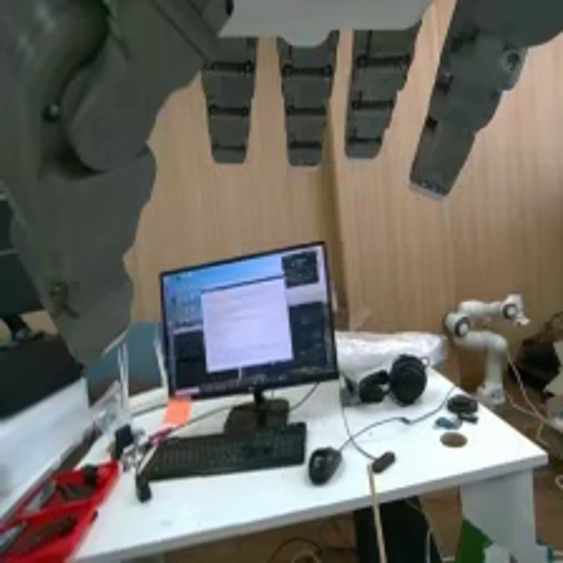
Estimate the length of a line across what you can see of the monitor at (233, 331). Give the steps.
Actual span: about 53.7 cm
Edges: (164, 338), (331, 323)
Apparent span = sqrt((331 - 164)^2 + (338 - 323)^2) = 168 px
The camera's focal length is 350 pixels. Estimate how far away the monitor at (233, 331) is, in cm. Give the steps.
Distance = focal length * actual span / apparent span = 350 * 53.7 / 168 = 111.9 cm
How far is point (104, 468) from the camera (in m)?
0.91
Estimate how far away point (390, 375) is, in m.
1.05
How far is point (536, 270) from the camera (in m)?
2.78
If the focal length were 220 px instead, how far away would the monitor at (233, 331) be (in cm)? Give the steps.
Distance = focal length * actual span / apparent span = 220 * 53.7 / 168 = 70.3 cm
